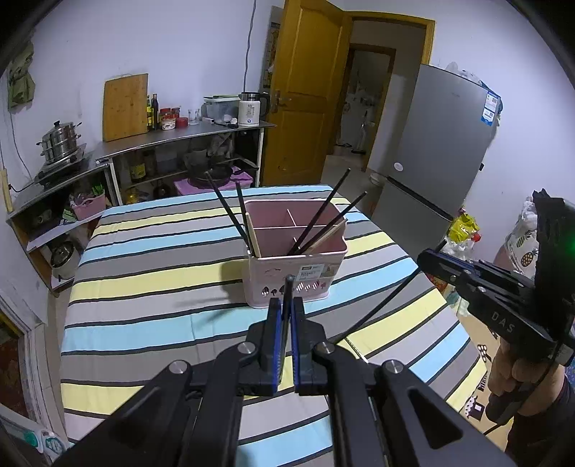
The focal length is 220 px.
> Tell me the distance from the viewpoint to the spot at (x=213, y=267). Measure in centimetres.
38.7cm.
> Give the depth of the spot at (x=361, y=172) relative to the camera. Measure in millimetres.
2976mm.
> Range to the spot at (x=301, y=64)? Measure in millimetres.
1267mm.
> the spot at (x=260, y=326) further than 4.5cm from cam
Yes.
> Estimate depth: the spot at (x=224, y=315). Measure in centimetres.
32.0cm.
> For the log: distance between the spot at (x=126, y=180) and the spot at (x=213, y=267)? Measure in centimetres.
128.5cm.
